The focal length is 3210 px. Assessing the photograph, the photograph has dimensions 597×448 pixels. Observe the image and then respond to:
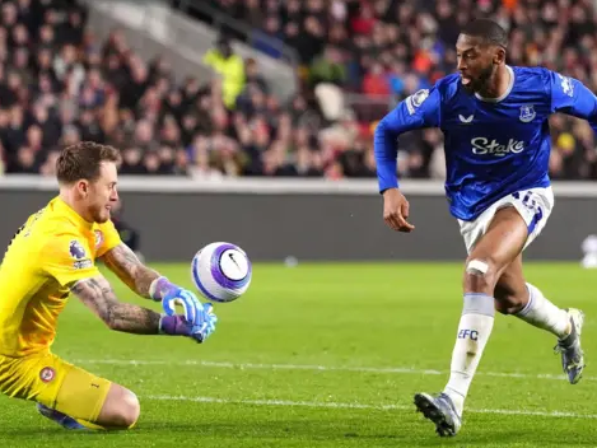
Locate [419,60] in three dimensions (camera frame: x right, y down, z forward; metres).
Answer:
(2.20, -2.98, 58.47)

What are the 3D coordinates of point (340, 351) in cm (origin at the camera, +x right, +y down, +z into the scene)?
(31, 95, 2388)

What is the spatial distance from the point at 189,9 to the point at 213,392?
4285 centimetres

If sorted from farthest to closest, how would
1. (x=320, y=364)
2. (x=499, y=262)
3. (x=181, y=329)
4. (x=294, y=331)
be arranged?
1. (x=294, y=331)
2. (x=320, y=364)
3. (x=499, y=262)
4. (x=181, y=329)

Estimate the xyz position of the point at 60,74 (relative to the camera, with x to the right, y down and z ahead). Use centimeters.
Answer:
(-362, -228, 4878)

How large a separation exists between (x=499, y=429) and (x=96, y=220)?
2.28 meters

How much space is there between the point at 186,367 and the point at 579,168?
34.1 m

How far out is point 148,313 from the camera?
533 inches

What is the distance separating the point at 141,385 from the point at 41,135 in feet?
89.4

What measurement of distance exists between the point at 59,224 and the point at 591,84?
46.3 meters

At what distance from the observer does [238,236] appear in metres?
49.5

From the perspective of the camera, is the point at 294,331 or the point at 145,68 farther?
the point at 145,68

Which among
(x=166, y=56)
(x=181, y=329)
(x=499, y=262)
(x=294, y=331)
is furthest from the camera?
(x=166, y=56)

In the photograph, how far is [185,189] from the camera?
48.7 m

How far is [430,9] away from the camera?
63.2 meters

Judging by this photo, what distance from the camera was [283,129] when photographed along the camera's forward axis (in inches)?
2053

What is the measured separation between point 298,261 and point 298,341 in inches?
991

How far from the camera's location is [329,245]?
5098 centimetres

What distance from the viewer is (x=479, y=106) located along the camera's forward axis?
16.6 meters

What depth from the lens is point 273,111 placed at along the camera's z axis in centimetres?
5331

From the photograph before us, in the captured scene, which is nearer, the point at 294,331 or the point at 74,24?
the point at 294,331

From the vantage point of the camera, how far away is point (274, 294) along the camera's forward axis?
36.6 m

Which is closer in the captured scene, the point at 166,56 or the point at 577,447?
the point at 577,447
